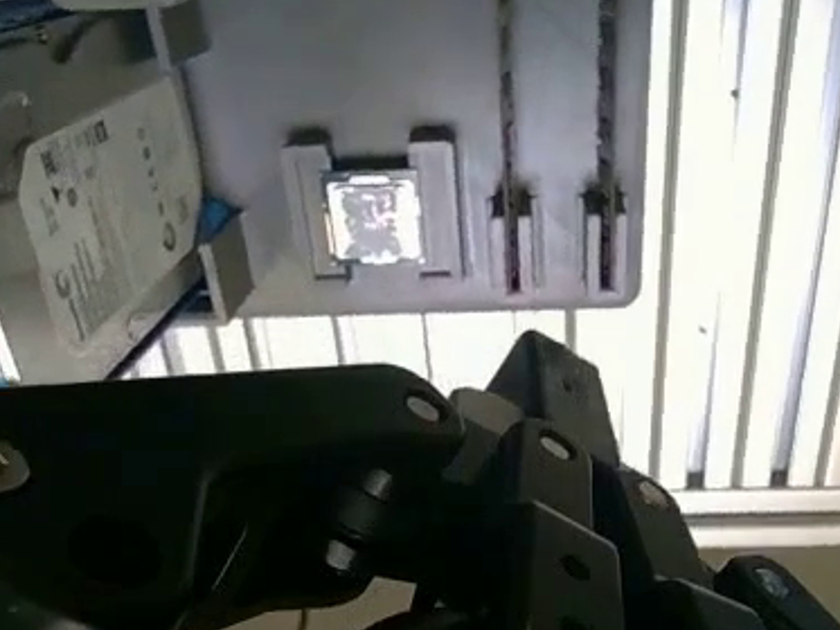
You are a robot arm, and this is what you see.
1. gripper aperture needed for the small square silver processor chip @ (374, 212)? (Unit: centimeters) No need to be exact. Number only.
4
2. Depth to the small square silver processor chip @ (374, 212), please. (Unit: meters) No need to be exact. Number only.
0.34
